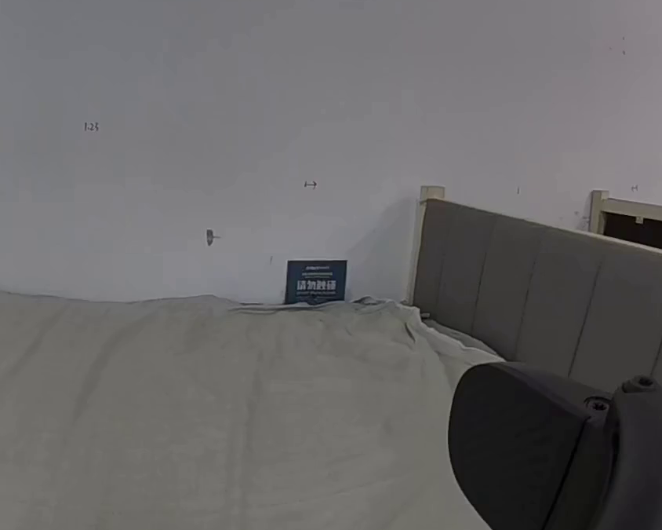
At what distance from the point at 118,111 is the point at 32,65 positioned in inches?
11.09

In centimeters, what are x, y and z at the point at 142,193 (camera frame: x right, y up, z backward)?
(-49.5, 17.9, -109.0)

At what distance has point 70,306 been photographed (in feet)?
3.200

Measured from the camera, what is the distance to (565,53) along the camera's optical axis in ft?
4.612

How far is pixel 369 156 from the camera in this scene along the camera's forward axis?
1256 millimetres

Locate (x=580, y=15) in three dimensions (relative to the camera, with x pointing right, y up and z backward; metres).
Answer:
(1.025, 0.852, -1.395)

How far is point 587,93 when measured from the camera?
147.8 centimetres

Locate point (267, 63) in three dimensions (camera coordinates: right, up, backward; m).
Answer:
(-0.156, 0.537, -1.100)

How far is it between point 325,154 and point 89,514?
1028mm

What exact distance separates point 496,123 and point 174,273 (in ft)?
3.608

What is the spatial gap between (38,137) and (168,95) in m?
0.379

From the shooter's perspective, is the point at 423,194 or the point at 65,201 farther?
the point at 423,194

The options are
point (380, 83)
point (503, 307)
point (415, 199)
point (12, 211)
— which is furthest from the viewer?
point (415, 199)

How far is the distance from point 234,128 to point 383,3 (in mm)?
584

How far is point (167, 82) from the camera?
3.385ft

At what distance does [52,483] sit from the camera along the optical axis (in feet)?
1.469

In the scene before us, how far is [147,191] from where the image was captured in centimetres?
109.3

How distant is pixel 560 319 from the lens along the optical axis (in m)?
0.733

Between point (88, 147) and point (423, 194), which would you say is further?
point (423, 194)

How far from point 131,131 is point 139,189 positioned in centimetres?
15.8

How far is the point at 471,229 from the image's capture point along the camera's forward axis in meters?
1.017

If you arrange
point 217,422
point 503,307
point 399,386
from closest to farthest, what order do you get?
point 217,422 < point 399,386 < point 503,307

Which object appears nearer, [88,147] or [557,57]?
[88,147]
